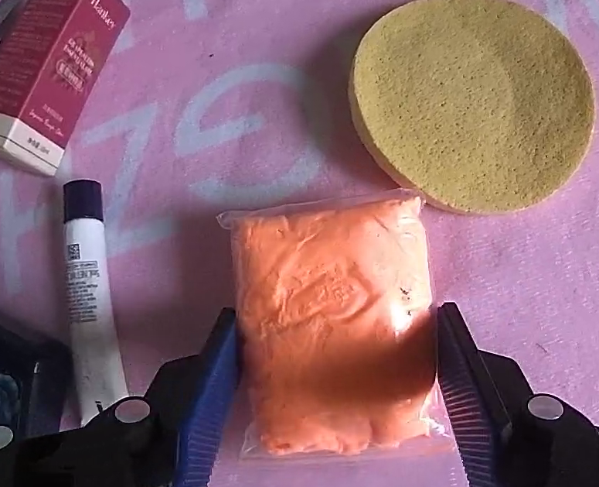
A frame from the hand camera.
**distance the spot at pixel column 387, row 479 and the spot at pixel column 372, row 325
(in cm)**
4.8 cm

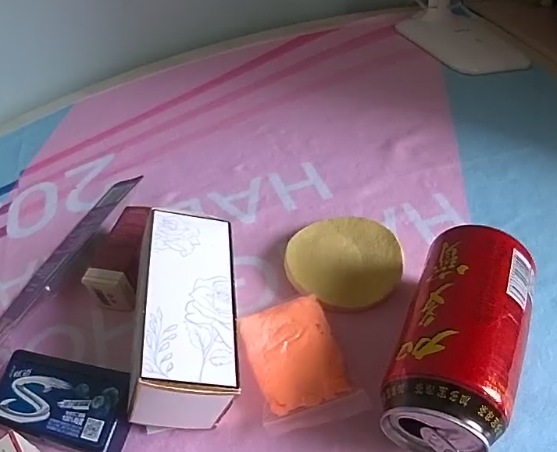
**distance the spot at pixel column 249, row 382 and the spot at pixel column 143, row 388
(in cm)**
7.5 cm

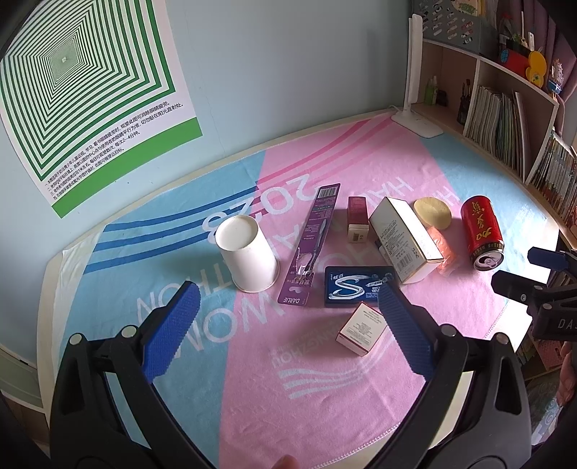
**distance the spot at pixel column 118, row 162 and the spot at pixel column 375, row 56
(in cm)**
76.7 cm

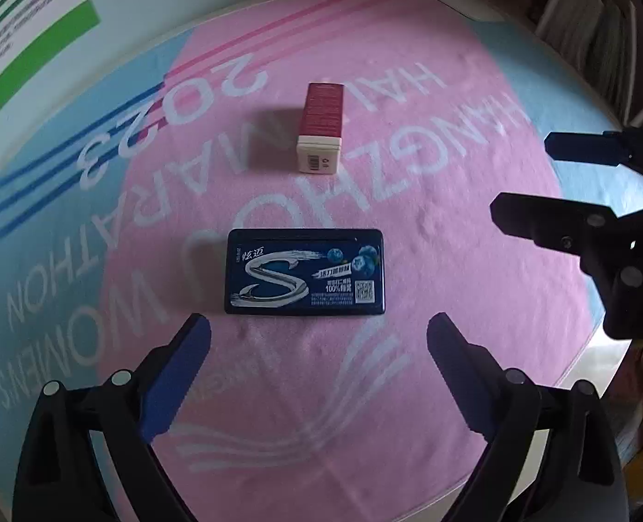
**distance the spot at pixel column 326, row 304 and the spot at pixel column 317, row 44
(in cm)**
27.6 cm

